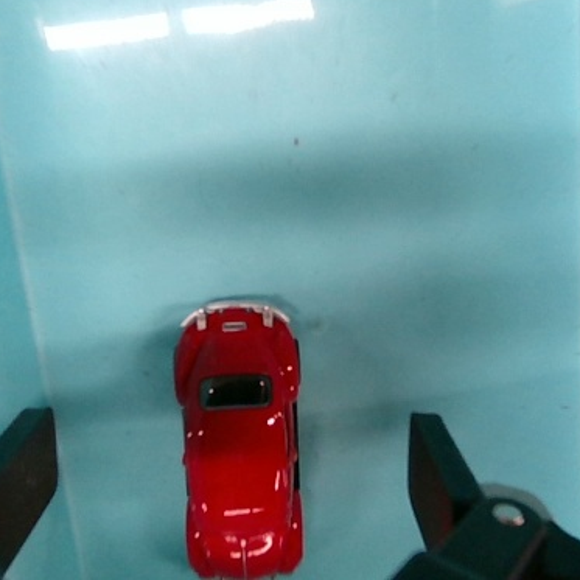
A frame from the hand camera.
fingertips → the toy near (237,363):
25 millimeters
